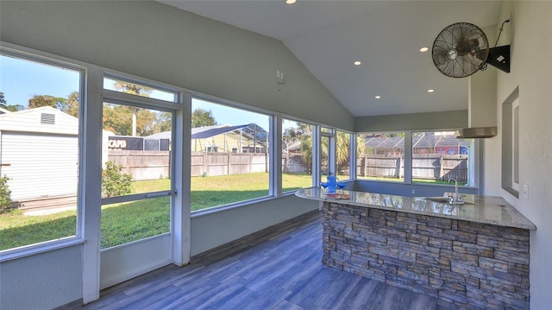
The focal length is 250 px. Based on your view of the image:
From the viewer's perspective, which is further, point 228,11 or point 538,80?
point 228,11

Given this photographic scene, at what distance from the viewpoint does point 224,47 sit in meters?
3.79

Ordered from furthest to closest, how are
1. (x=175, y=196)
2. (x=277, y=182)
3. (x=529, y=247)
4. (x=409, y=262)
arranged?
(x=277, y=182) > (x=175, y=196) > (x=409, y=262) > (x=529, y=247)

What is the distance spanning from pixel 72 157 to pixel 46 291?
3.97 ft

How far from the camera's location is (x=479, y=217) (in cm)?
224

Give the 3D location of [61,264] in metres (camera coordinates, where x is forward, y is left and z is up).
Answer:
(2.30, 1.98, -1.01)

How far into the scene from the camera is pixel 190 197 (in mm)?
3377

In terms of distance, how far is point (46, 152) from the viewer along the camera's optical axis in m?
2.31

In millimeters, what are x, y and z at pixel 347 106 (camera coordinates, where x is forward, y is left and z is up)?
(7473, -2136, 1450)

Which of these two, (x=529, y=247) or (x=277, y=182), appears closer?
(x=529, y=247)

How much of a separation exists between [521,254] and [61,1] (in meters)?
4.69

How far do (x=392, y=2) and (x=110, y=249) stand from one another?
191 inches

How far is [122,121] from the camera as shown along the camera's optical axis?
9.34 feet

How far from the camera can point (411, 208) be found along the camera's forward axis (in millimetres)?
2555

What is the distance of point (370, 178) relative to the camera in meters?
8.12

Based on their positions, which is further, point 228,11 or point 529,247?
point 228,11

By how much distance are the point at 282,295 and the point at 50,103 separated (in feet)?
9.59

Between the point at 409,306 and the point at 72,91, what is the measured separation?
3876mm

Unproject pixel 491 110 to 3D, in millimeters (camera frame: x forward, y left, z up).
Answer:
(3410, -2948, 614)

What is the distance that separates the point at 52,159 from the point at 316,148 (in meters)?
5.05

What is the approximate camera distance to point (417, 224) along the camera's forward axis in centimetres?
271

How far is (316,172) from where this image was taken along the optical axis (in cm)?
632

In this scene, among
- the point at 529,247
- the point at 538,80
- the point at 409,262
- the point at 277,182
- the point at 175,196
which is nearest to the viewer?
the point at 538,80
